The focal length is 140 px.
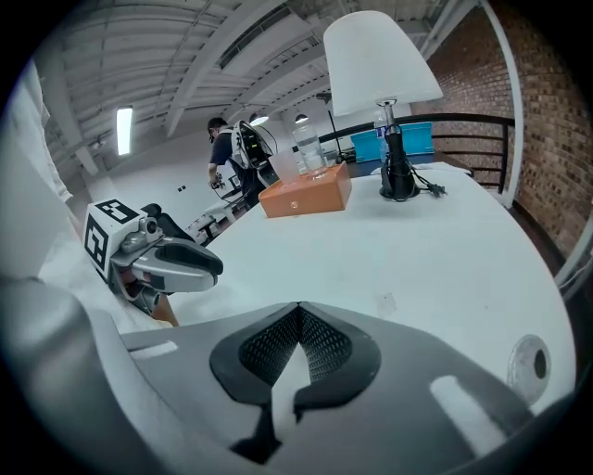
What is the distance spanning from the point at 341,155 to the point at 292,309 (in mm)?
1043

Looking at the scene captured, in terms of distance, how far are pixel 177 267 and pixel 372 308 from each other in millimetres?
223

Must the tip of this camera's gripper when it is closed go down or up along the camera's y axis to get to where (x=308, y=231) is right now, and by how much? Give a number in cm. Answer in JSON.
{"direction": "up", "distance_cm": 5.8}

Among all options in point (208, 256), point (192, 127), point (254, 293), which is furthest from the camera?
point (192, 127)

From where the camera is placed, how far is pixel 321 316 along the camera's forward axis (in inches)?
3.06

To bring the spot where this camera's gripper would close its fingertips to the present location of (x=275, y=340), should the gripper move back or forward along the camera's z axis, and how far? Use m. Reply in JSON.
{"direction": "back", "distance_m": 0.036}

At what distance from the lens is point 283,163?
369 millimetres

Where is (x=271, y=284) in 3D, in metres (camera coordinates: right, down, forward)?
(-0.044, 0.081, 0.212)

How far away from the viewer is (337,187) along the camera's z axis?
0.939 feet

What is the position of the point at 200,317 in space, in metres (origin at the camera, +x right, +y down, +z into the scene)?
(-0.174, 0.150, 0.196)

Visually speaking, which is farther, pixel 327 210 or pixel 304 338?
pixel 327 210

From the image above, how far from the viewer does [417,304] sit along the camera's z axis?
4.30 inches

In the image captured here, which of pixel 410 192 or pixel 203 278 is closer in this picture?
pixel 203 278

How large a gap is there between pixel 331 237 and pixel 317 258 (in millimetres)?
55

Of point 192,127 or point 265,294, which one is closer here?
point 265,294

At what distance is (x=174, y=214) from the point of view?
265.7 centimetres

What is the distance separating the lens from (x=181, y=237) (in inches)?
46.37

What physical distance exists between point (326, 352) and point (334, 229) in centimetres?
22.3

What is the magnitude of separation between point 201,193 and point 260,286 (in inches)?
155.92

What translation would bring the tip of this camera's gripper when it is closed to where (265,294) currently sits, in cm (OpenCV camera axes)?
(-4.3, 3.9, 9.2)

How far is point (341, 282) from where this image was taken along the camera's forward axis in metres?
0.170

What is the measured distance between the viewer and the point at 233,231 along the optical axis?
474 mm

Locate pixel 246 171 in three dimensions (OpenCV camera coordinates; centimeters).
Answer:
(-40.2, -48.6, 99.6)

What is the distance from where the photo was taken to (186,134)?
100.63 inches

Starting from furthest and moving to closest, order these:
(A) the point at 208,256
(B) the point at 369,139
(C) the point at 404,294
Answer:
(B) the point at 369,139 > (A) the point at 208,256 > (C) the point at 404,294

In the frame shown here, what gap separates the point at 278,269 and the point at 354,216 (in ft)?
0.604

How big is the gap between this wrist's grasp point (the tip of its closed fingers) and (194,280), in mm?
113
